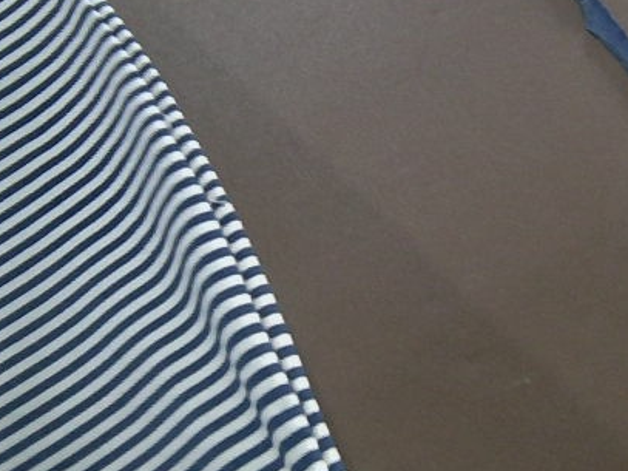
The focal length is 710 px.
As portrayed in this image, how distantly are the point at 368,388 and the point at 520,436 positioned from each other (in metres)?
0.050

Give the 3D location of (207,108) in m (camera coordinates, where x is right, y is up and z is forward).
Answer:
(-0.036, 0.043, 0.251)

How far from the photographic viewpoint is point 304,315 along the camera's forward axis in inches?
9.14

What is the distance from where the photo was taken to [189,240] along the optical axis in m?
0.206

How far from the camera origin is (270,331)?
18.9 centimetres

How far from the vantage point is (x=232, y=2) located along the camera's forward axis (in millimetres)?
257

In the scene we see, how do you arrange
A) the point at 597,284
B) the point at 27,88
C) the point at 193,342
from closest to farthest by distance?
the point at 193,342
the point at 597,284
the point at 27,88

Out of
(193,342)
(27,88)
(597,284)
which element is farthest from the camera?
(27,88)

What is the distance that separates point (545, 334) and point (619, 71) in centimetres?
9.2

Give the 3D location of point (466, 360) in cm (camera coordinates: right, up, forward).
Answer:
(4.8, -4.0, 22.2)

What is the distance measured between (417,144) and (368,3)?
2.12 inches

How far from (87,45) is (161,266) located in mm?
82

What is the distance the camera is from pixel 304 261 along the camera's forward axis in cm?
23.6

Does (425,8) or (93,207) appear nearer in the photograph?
(93,207)

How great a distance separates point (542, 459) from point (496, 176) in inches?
3.59

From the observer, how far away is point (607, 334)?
0.714 feet

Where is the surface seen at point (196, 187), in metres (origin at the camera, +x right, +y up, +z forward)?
(-0.033, 0.014, 0.208)

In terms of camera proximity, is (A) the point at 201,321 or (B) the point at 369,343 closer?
(A) the point at 201,321

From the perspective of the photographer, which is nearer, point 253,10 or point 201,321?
point 201,321

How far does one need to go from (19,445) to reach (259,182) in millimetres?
107

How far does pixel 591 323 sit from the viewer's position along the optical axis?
21.9cm

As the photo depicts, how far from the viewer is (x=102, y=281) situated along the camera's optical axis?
215mm

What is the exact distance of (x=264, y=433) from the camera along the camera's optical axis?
18.3 cm
